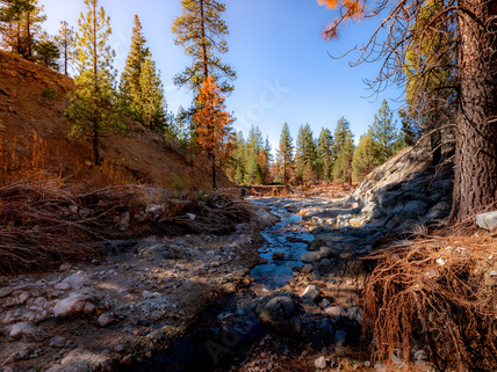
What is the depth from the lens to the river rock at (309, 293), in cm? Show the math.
Edge pixels: (315, 285), (304, 298)
Physical span across the line of sight ≈ 30.2 cm
Span in pixels = √((315 − 304)² + (298 − 285)²) = 17 px
Focal length ≈ 220 px
Depth = focal length × physical span ÷ span in pixels = 220 × 30.2 ÷ 17 = 390.8 cm
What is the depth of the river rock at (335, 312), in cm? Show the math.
Edge pixels: (324, 311), (345, 311)
Physical span across the line of sight ≈ 32.8 cm
Span in pixels = 345 − 324 = 21 px
Depth = focal length × physical span ÷ span in pixels = 220 × 32.8 ÷ 21 = 343.6 cm
